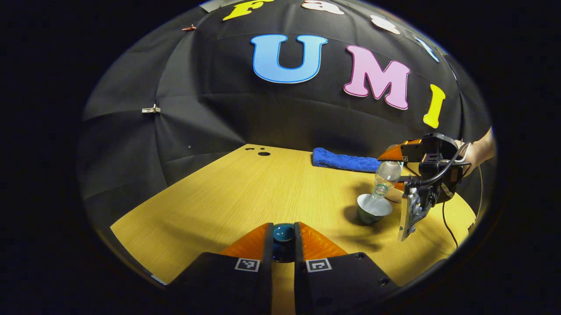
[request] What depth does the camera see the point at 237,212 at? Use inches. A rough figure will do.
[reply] 10
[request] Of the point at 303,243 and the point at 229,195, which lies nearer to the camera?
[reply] point at 303,243
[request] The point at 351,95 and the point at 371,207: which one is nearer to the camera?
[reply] point at 371,207
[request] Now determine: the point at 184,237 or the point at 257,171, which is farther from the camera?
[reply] point at 257,171
